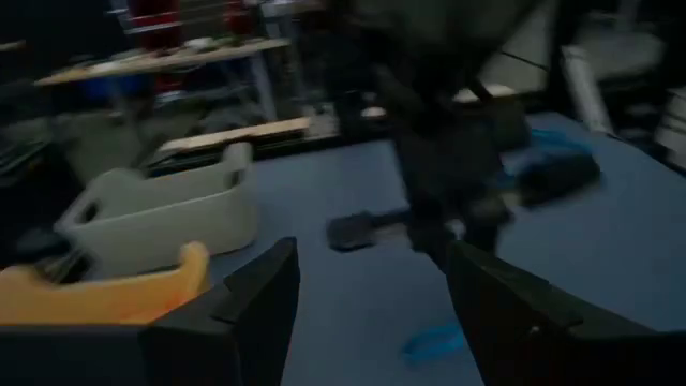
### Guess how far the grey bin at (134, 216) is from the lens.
35.1 centimeters

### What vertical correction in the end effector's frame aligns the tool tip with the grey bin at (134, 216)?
Down by 8.3 centimeters

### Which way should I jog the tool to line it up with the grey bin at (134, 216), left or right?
Left

